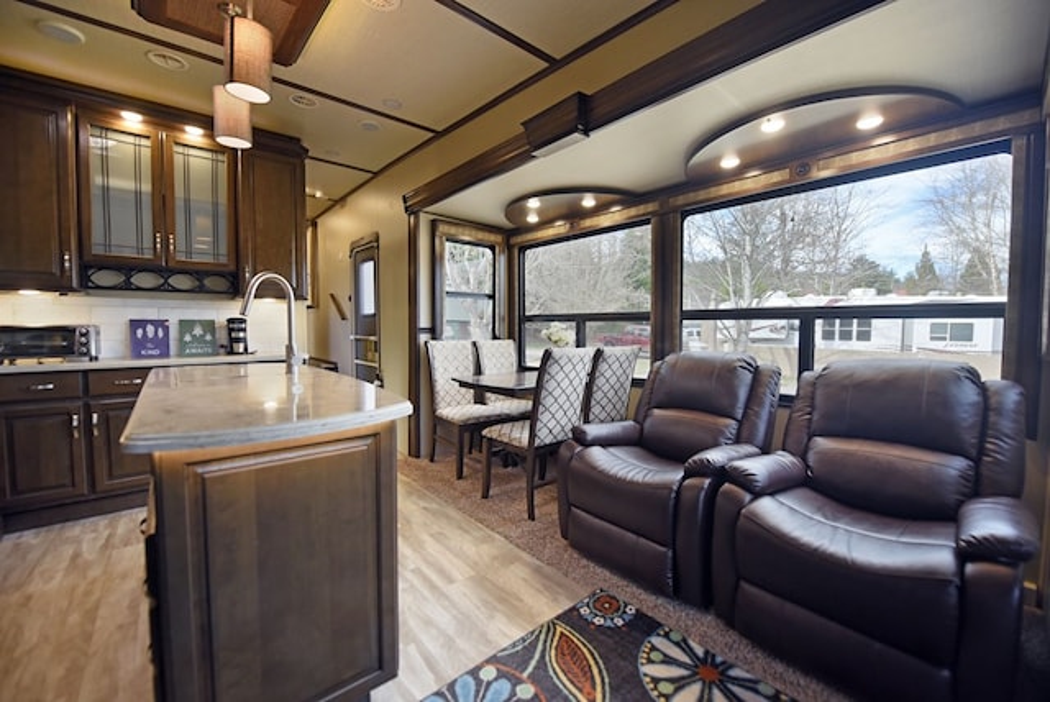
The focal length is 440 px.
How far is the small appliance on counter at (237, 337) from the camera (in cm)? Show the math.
Opposite edges: (236, 316), (238, 354)
True size: about 30.8 cm
Apparent size = sqrt((238 - 236)^2 + (354 - 316)^2) = 38 px
Distance from the camera = focal length * true size / apparent size = 440 * 30.8 / 38 = 356.6 cm
